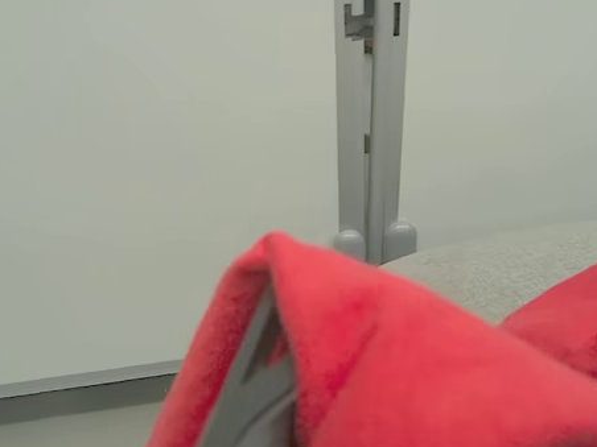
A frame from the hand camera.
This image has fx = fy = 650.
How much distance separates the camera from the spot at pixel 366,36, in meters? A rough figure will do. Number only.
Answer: 0.72
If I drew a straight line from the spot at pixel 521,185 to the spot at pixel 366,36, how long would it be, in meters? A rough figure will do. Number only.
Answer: 0.28
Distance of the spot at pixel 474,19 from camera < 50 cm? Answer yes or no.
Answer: No.
